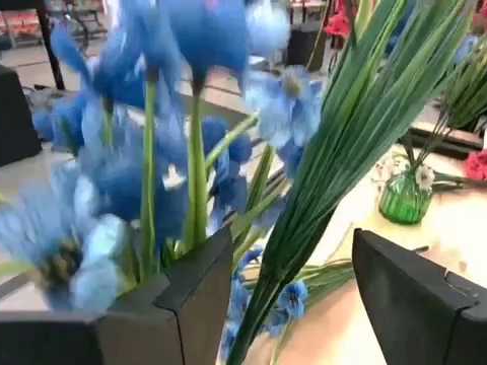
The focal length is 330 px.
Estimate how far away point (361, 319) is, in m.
0.342
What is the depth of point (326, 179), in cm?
11.7
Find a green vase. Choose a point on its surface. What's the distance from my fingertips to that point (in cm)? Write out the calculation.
Where the fingertips would meet: at (295, 243), depth ~ 11.0 cm
Green vase: at (405, 202), depth ~ 47.6 cm
Ahead = object depth - fingertip depth = 47.6 - 11.0 = 36.6 cm
Right of the fingertips ~ 19.4 cm
Down from the fingertips ~ 0.5 cm
Distance = sqrt(ahead**2 + right**2 + down**2) = sqrt(36.6**2 + 19.4**2 + 0.5**2) = 41.4 cm
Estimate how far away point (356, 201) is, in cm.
53.0
